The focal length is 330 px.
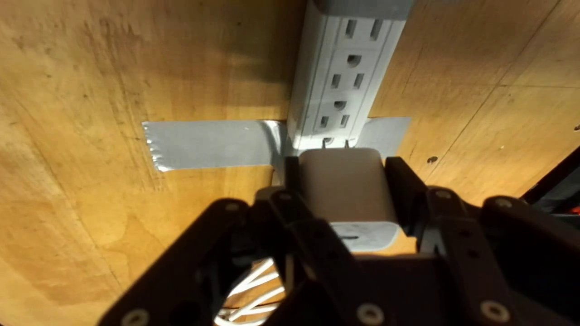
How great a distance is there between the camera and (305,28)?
0.571 ft

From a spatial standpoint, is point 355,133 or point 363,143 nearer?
point 355,133

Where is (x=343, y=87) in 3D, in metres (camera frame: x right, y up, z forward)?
(0.029, 0.043, 0.182)

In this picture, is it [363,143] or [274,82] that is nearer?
[274,82]

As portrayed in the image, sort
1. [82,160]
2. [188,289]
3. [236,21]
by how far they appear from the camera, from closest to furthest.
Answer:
[188,289]
[236,21]
[82,160]

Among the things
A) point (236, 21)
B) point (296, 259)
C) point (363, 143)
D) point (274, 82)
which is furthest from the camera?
point (363, 143)

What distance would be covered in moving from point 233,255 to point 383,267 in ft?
0.170

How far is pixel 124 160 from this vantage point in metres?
0.237

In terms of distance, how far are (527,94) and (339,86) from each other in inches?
6.76

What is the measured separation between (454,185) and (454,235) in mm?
275

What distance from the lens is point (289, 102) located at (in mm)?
220

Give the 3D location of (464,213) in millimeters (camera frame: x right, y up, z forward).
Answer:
(59, -16, 113)

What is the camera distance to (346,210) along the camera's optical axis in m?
0.143

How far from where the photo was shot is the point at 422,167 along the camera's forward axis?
30.6cm

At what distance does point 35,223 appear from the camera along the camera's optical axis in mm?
273

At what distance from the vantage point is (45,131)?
0.207 metres

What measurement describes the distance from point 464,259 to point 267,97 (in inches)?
6.25

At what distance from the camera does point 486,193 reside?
1.199 feet

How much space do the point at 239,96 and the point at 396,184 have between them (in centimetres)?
11.2

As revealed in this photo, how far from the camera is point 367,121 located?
0.810 ft

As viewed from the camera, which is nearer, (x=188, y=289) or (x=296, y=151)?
(x=188, y=289)

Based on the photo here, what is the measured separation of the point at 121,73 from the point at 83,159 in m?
0.080

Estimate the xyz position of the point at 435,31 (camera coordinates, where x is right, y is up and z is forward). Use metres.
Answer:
(0.086, 0.080, 0.199)
